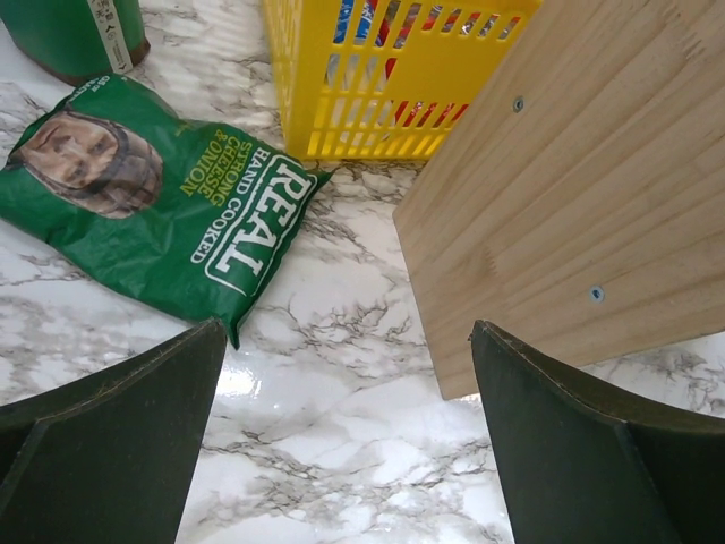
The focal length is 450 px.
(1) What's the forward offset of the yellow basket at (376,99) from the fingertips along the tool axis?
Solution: 27.6 cm
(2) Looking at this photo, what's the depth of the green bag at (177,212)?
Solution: 37.2 cm
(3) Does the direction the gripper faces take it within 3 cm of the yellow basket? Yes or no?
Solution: no
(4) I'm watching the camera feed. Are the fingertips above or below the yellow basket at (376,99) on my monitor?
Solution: below
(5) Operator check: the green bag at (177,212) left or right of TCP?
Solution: left
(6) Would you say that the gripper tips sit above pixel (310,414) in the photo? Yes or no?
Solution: yes
